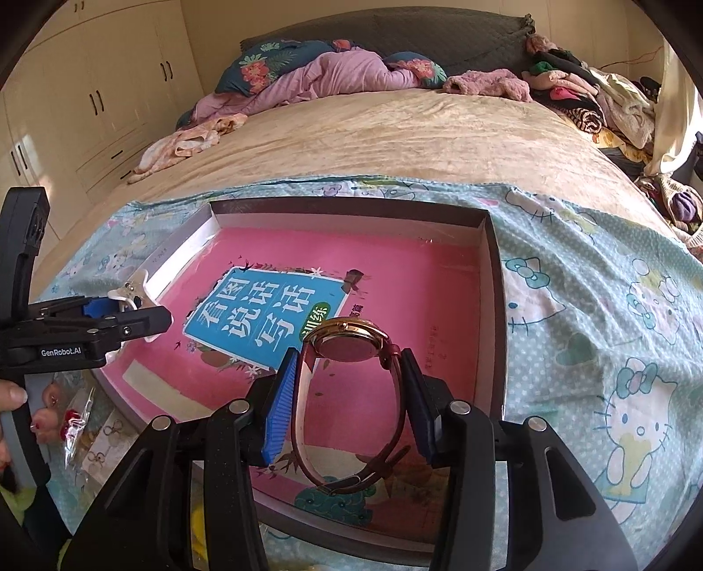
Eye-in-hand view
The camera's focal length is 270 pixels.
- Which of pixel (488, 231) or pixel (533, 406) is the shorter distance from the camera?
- Pixel (533, 406).
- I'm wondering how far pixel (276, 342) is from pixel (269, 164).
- 14.8 inches.
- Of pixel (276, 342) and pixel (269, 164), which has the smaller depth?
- Pixel (276, 342).
